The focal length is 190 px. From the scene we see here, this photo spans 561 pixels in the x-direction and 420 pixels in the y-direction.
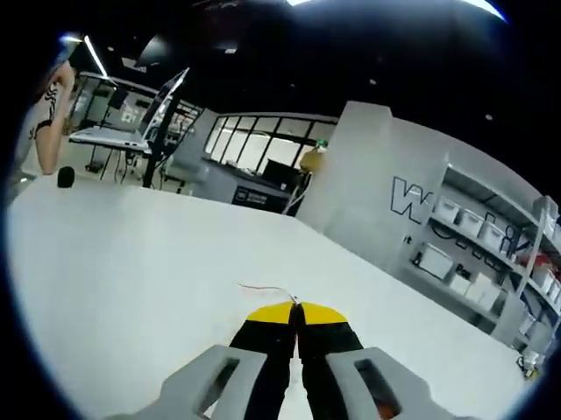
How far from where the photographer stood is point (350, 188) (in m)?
2.494

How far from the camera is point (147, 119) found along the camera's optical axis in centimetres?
37.5

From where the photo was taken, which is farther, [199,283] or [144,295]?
[199,283]

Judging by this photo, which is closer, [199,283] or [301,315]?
[301,315]

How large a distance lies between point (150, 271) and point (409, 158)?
2.768 metres

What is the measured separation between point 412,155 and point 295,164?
2322mm

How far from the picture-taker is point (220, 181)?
2193 millimetres

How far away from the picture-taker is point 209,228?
0.426m

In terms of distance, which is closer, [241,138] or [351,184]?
[351,184]

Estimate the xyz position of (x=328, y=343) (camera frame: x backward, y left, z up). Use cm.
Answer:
(-6.3, -1.6, -5.2)

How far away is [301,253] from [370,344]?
1.130ft

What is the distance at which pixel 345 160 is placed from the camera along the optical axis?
99.59 inches

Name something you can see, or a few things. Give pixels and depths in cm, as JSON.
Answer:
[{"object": "stand", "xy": [152, 164], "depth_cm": 51.6}]

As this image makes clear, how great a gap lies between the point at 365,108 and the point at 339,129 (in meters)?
0.565

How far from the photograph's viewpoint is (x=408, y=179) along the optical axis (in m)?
2.081

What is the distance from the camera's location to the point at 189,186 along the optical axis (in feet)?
8.400

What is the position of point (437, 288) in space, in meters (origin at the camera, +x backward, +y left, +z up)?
(-1.399, -1.563, -0.750)

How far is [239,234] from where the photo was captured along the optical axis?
484 mm
